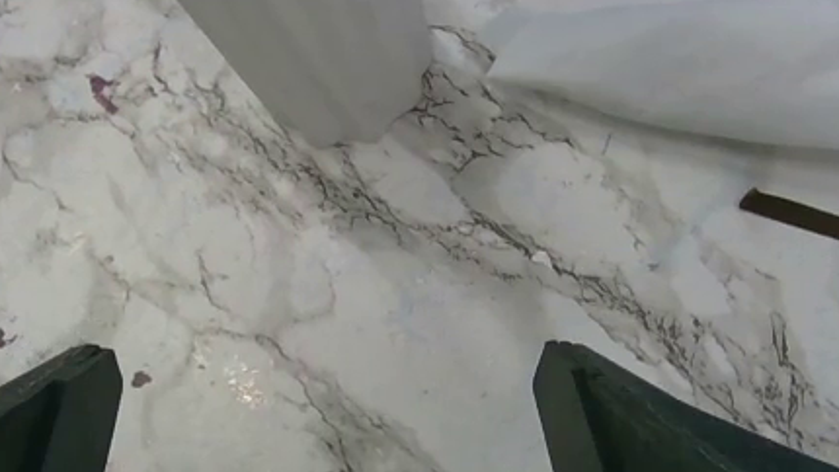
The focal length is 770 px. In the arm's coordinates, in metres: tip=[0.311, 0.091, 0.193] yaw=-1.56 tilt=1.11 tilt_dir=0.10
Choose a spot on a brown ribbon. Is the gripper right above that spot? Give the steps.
Brown ribbon: pixel (799, 215)
Spot straight below the gripper: (426, 407)
Gap right in the image ~ 0.153 m
Gap up in the image ~ 0.071 m
Image right, in the arm's axes = (cos(yaw), sin(yaw)) = (cos(-1.56), sin(-1.56)) = (0.011, -1.000)
Image up, in the arm's axes = (-sin(yaw), cos(yaw)) = (1.000, 0.011)
Move = gap right * image right + gap up * image up = 0.153 * (0.011, -1.000) + 0.071 * (1.000, 0.011) = (0.073, -0.152) m
New position = tip + move = (0.311, 0.091) + (0.073, -0.152) = (0.384, -0.061) m
Distance to move = sqrt(0.073**2 + (-0.152)**2) = 0.169 m
Lined up (within 0.02 m)? 0.169 >= 0.02, so no
